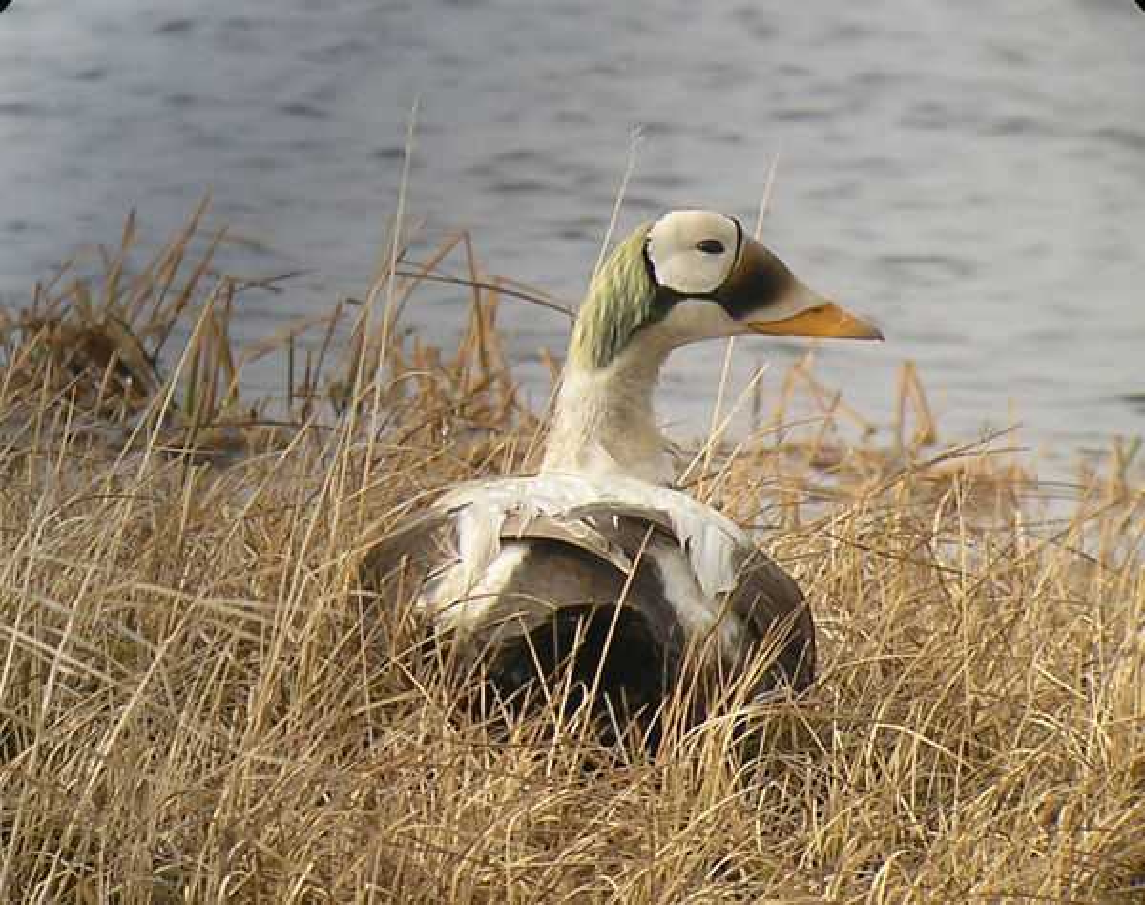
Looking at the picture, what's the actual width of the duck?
0.5 ft
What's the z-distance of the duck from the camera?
4.3 ft
